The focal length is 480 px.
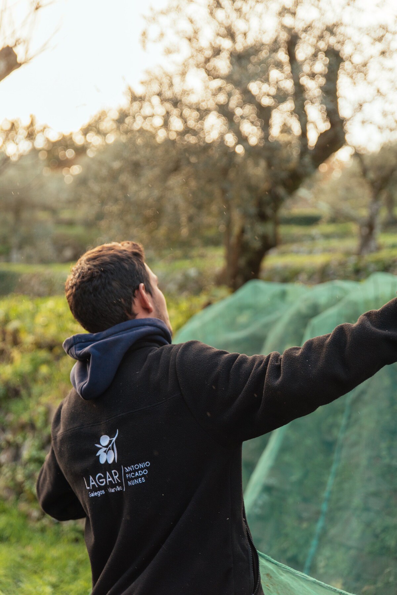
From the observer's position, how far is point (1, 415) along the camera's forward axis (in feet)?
21.0

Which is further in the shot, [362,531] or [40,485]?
[362,531]

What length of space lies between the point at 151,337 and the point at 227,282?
686 centimetres

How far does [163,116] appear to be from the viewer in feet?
21.0

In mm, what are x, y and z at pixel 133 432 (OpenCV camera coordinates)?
(-193, 399, 1435)

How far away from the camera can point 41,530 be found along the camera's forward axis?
196 inches

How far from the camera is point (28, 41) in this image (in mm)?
2779

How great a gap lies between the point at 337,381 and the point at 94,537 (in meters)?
0.93

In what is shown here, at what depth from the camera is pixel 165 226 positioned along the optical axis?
7344mm

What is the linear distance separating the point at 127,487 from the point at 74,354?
436mm

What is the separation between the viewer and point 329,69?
5.99m

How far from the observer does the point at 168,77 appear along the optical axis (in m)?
6.32

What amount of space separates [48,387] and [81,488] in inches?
194

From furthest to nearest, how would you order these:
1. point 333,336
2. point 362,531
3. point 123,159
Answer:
point 123,159 → point 362,531 → point 333,336

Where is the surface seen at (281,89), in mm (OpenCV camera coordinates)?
(1021, -2568, 5969)

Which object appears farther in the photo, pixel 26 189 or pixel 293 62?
pixel 26 189

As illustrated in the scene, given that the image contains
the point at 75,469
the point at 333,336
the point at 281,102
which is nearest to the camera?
the point at 333,336

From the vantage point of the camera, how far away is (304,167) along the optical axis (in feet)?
22.0

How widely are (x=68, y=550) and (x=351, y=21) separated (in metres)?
6.56

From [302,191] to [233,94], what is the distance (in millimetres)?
2201

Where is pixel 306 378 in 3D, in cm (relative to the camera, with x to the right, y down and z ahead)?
(27, 20, 122)

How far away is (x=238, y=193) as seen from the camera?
669 centimetres

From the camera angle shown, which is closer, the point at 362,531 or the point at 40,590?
the point at 362,531
